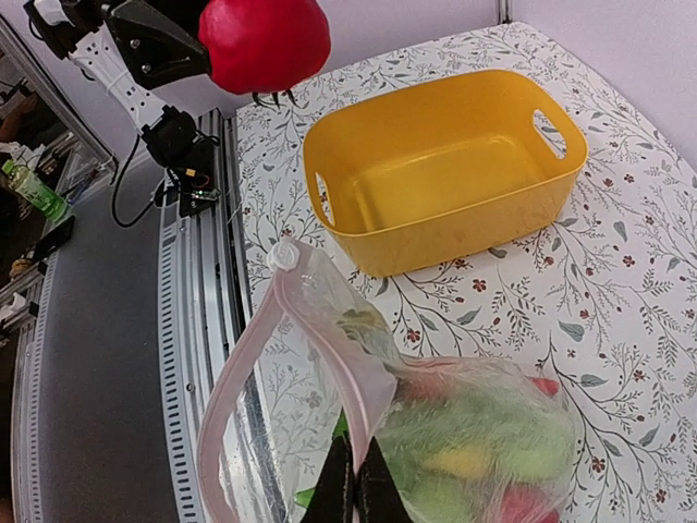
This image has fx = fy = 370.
camera range to the point at column 461, row 183: 48.4 cm
camera depth of the point at column 512, row 243: 42.5 cm
depth reading for the point at column 105, row 254: 62.0 cm
closer one (the point at column 480, row 137, the point at column 427, row 252): the point at column 427, row 252
depth to the point at column 57, row 452: 42.3 cm
sensor-to-point at column 373, row 123 distance: 47.4 cm
